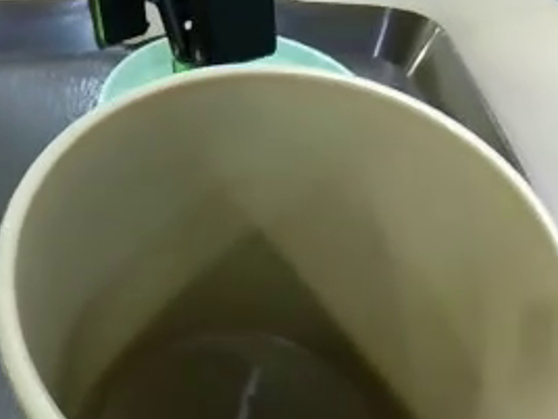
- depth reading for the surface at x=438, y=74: 41 centimetres
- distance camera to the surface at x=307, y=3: 41 centimetres
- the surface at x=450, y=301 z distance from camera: 13 centimetres
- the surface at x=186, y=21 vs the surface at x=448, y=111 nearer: The surface at x=186, y=21
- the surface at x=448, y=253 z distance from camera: 13 centimetres
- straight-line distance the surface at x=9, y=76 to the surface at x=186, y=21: 15 centimetres
